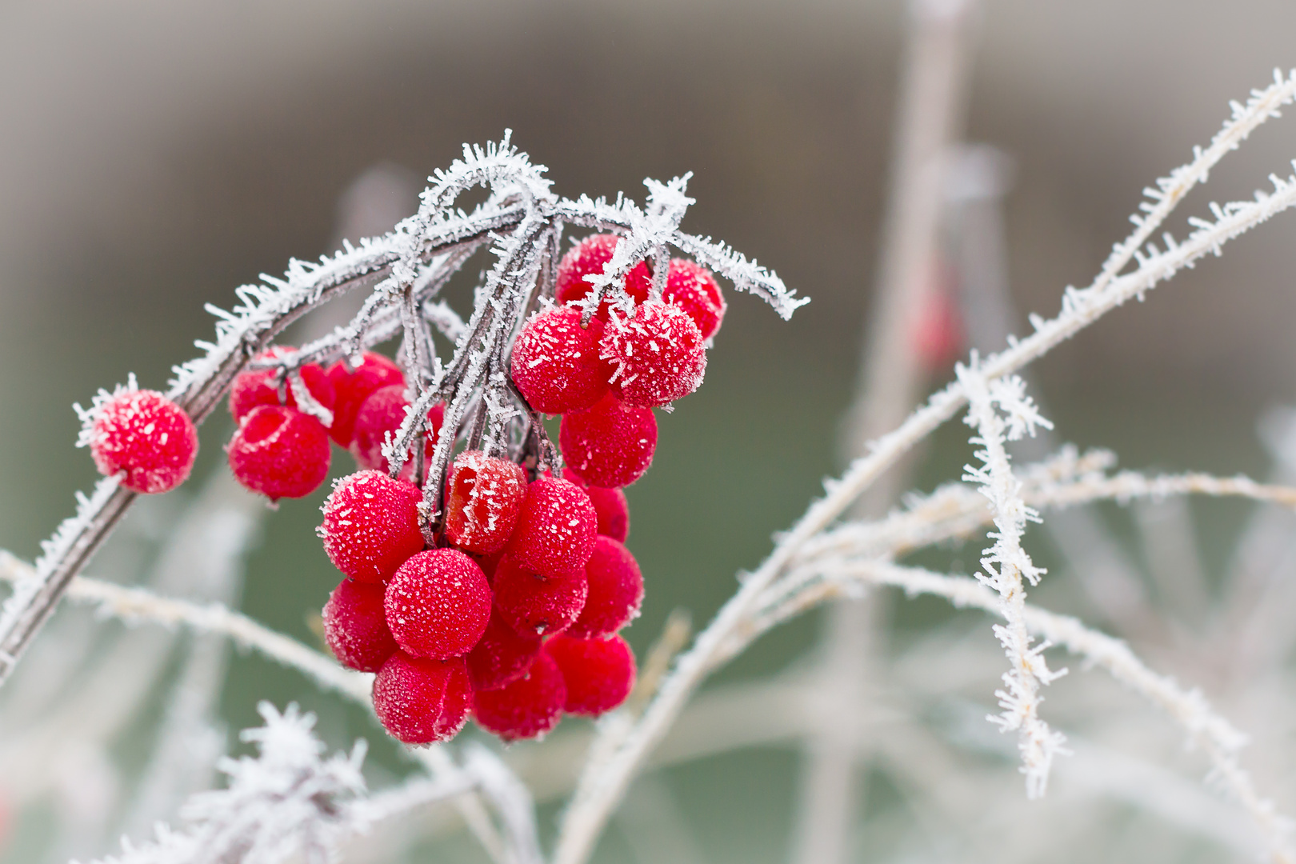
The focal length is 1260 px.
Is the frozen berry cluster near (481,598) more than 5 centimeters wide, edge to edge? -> no
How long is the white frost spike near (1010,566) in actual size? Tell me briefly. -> My estimate is 3.7 centimeters.
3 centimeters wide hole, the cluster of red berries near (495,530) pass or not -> no
